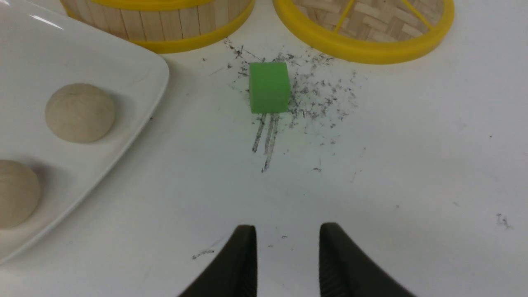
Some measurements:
Question: To move the plate at 57,53 farther from the frame's centre, would a left or right pan of the camera help?
Answer: right

Question: To centre the plate at 57,53 in the next shot, should the wrist yaw right or left?
Answer: left

Question: If arms enter from the left and right edges of the photo and the nearer arm always does the grasp, should the right arm take the basket at 365,31?
Answer: yes

